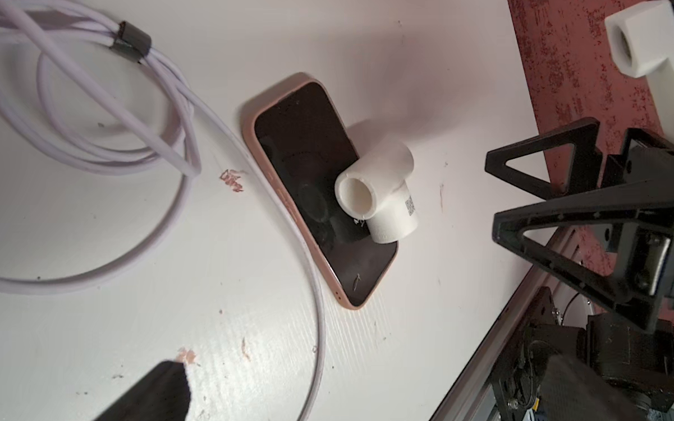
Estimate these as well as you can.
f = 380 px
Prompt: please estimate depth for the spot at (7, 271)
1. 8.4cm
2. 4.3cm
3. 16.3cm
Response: 3.

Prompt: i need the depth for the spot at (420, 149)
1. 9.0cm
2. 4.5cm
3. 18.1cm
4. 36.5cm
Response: 4.

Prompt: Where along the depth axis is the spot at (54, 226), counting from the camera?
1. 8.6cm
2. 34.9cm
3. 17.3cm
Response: 3.

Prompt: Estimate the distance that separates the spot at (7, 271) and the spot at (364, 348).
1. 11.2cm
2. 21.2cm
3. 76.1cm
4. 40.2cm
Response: 2.

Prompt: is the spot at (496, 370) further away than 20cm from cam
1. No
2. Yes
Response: 2.

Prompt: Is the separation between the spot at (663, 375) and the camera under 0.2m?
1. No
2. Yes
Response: 1.

